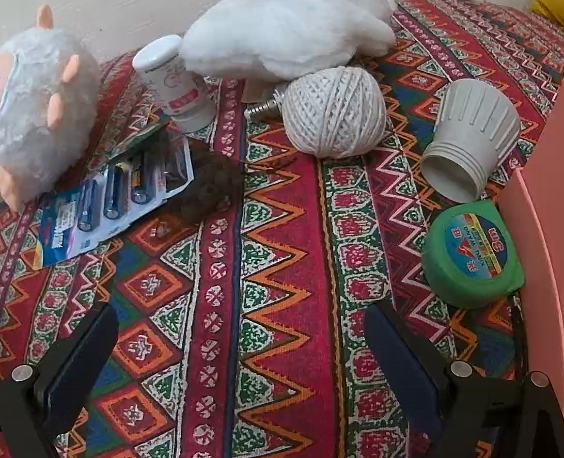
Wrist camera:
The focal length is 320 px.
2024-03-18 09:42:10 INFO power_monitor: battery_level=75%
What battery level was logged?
The logged battery level was 75%.
Give me the depth of the ribbed white cup at (472,135). (in metres) Round it. Format: JSON
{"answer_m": 0.15}
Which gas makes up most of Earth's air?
Nitrogen
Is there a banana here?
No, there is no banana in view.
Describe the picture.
Gripper fingers reach over a colourful patterned cloth holding a ball of string, a tape measure, a pack of batteries, a ribbed cup, a white bottle and fluffy toys.
Determine whether the green tape measure at (472,258) is positioned at a distance of less than 0.2 m from the camera. Format: JSON
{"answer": true}
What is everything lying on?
A patterned cloth
